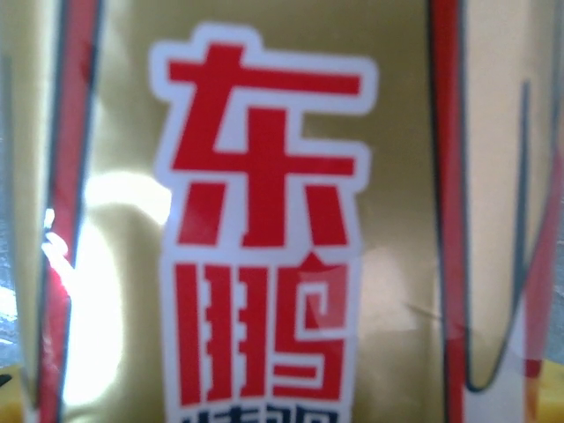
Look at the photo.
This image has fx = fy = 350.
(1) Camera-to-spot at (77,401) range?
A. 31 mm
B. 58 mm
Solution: B
